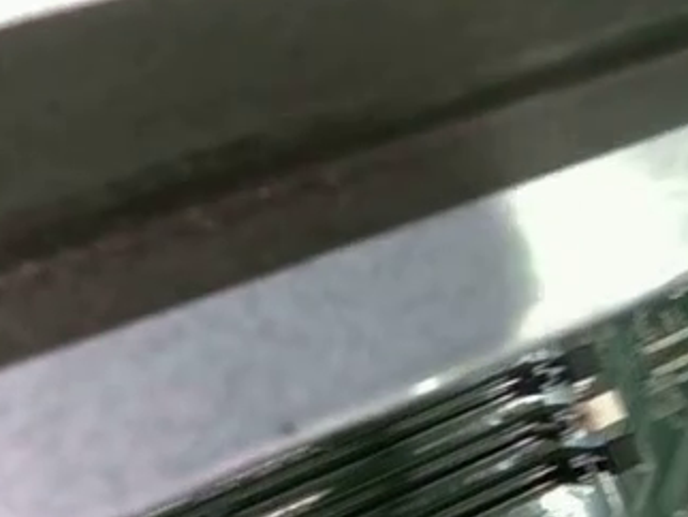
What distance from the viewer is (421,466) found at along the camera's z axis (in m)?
0.180

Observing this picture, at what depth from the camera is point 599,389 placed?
0.175 m

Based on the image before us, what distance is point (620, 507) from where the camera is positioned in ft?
0.617

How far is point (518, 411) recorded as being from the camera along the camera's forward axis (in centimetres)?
18.4

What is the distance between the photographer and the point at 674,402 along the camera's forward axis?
0.196 metres
